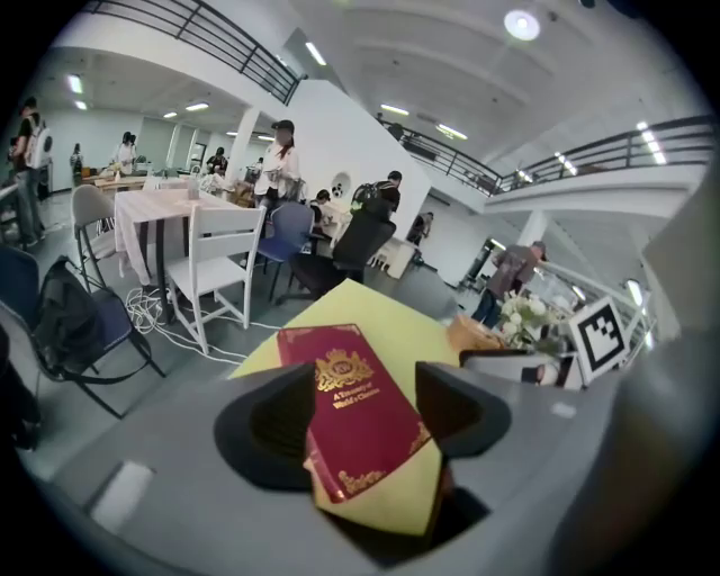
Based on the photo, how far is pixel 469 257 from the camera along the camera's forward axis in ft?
16.76

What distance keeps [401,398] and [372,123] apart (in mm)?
4162

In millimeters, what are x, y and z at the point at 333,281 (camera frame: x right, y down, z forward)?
(-203, 11, 1189)

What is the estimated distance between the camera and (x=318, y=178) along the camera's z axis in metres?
3.24

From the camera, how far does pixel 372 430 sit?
190mm

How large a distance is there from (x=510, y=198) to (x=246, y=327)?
477.7 cm

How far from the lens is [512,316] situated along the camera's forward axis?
0.45 m

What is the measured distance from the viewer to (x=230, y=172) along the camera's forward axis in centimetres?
268.7

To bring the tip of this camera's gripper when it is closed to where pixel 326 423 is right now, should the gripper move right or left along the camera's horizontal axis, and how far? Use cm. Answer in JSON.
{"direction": "left", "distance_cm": 5.4}

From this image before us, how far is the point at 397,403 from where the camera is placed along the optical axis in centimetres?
24.1

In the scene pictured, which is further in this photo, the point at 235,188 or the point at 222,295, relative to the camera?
the point at 235,188

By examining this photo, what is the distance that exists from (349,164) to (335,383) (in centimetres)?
378.7

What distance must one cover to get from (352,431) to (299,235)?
150.8 centimetres

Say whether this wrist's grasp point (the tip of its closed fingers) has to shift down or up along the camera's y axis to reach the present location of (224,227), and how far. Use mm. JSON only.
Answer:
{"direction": "up", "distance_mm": 276}

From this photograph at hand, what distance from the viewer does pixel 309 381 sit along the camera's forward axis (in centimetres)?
9.6

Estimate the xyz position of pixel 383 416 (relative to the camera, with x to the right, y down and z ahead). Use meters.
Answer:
(0.031, 0.206, 0.213)

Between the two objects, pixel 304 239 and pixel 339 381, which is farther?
pixel 304 239

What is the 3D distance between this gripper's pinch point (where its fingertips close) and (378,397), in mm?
190

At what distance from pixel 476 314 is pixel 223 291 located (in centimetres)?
275.3

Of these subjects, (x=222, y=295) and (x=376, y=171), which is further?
(x=376, y=171)

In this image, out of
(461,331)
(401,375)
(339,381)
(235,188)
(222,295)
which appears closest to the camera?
(339,381)

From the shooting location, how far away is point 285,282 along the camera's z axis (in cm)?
172.6

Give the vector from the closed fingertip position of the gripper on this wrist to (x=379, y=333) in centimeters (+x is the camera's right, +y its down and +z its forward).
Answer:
(4.3, 10.2, 36.8)

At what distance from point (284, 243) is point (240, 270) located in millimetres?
685

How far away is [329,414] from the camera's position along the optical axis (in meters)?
0.19

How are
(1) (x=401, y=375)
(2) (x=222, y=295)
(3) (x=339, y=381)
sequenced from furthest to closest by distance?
(2) (x=222, y=295) → (1) (x=401, y=375) → (3) (x=339, y=381)

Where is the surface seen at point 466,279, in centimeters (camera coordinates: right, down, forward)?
(363.2, -2.2, 536.5)
